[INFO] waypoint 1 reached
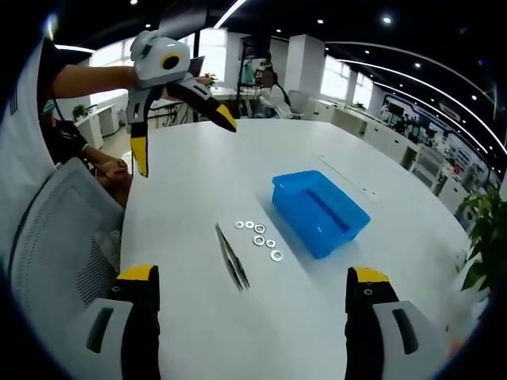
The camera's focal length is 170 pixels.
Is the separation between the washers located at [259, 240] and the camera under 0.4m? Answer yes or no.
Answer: Yes
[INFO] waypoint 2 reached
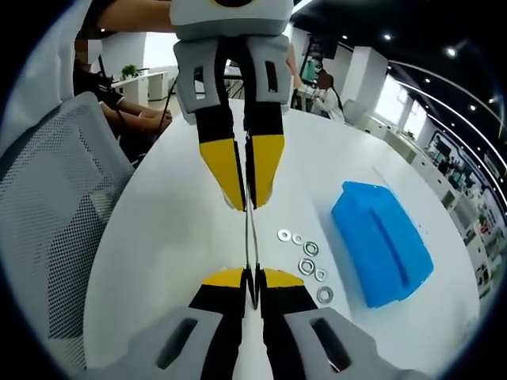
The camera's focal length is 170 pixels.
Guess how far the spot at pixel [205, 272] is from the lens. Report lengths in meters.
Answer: 0.136m
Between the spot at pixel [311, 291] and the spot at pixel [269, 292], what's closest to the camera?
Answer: The spot at pixel [269, 292]
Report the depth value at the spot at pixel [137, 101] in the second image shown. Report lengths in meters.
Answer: 2.198m
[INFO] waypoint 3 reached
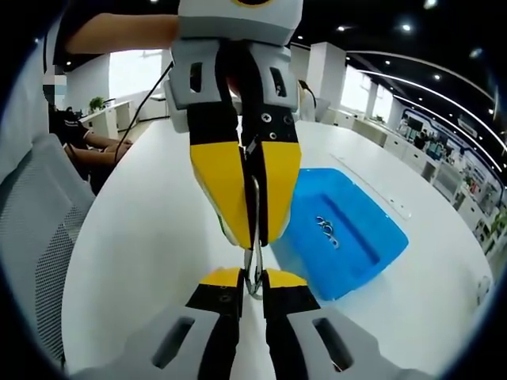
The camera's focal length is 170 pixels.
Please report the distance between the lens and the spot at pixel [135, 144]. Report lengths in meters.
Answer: 0.386m
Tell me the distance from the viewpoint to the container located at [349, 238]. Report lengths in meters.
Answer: 0.197m
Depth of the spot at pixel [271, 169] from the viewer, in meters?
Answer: 0.074m
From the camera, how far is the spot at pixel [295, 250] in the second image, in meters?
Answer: 0.173m
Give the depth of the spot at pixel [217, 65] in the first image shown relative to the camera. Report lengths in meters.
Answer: 3.070m
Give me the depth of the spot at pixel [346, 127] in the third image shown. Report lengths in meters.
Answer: 2.699m
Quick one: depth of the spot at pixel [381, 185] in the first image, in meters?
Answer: 0.457m
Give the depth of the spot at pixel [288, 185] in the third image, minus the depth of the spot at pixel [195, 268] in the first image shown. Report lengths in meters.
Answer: -0.131m
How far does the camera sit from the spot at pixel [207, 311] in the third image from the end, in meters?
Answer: 0.162m
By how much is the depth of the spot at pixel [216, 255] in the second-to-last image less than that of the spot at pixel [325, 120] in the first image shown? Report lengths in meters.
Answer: 2.794m
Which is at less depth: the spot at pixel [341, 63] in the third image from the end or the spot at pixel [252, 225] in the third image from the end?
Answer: The spot at pixel [252, 225] in the third image from the end
